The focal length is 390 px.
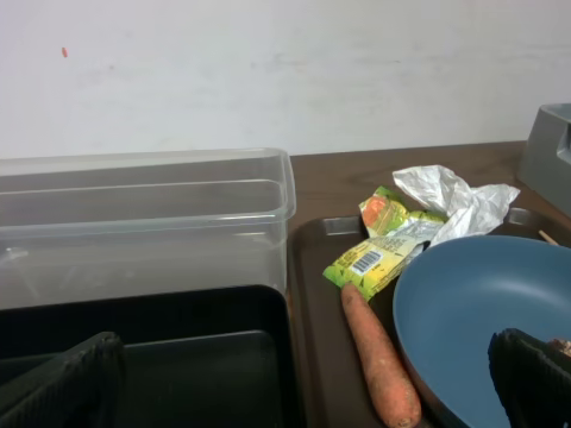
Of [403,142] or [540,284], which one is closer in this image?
[540,284]

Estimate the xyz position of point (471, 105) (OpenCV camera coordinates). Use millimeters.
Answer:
(304, -177, 609)

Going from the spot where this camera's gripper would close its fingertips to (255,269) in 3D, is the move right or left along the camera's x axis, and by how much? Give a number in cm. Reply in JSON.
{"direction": "left", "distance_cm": 2.8}

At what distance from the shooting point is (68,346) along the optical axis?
303 mm

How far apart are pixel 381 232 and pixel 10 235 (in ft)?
1.017

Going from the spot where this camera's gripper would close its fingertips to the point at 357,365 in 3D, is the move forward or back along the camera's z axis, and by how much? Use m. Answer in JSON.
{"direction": "forward", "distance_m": 0.183}

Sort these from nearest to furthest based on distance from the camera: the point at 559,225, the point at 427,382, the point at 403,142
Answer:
the point at 427,382 < the point at 559,225 < the point at 403,142

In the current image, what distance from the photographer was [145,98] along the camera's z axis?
0.557 meters

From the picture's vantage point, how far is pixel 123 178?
39.7cm

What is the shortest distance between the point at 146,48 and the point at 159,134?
120 mm

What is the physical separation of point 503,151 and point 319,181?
1.072 feet

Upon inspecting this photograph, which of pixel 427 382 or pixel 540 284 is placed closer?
pixel 427 382

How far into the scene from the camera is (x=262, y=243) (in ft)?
0.956

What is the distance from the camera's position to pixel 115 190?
0.401 meters

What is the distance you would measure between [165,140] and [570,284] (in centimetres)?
53.1

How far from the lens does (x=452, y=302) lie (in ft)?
1.023

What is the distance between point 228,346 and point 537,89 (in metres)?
0.630

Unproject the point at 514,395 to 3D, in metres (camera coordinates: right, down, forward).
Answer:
(0.052, 0.041, 0.083)

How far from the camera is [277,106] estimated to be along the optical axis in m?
0.581

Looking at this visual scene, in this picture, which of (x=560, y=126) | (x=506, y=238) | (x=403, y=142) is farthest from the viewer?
(x=403, y=142)

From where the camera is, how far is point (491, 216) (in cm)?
33.9

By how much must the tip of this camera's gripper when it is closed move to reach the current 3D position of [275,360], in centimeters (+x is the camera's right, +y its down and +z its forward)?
(-1.2, 7.5, 19.1)

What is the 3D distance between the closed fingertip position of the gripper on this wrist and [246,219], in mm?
187

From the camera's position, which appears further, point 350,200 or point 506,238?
point 350,200

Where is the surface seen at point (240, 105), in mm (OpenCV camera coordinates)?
(-65, -160, 575)

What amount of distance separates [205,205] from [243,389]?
0.651 feet

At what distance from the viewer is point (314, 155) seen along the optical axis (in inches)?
24.53
